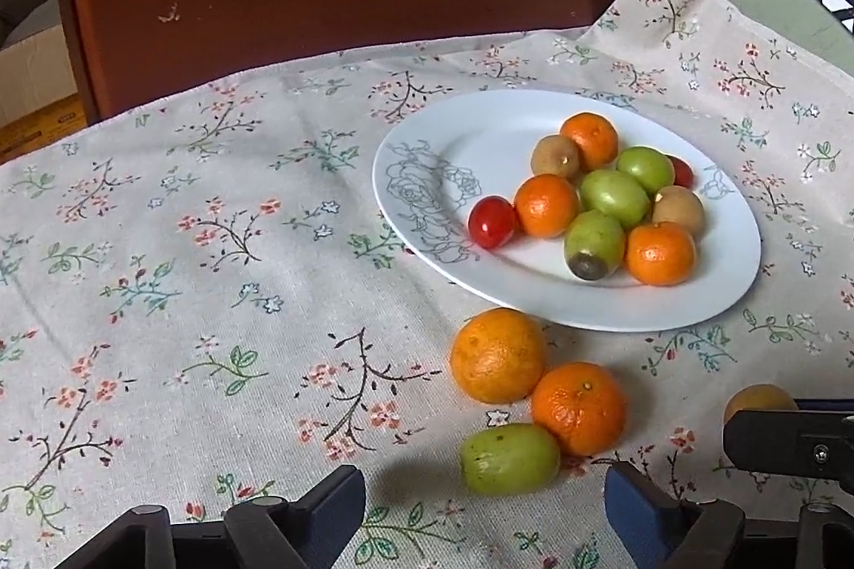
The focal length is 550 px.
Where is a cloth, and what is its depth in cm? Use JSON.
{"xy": [177, 306], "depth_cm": 21.1}
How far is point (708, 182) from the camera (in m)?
0.30
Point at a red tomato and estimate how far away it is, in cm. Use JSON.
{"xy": [494, 219], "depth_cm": 23.7}
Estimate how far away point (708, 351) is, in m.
0.23
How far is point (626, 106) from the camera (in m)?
0.36
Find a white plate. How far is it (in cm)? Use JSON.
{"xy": [461, 149], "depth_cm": 29.6}
